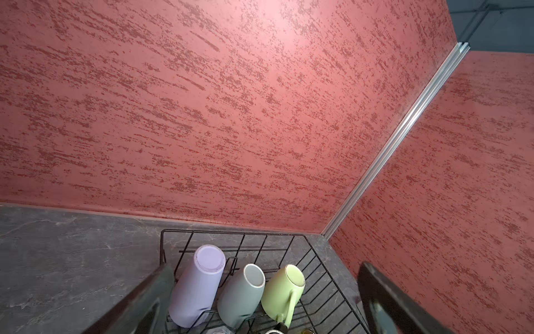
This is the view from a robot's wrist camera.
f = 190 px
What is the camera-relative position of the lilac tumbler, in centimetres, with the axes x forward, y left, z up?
(32.6, 11.9, -20.1)
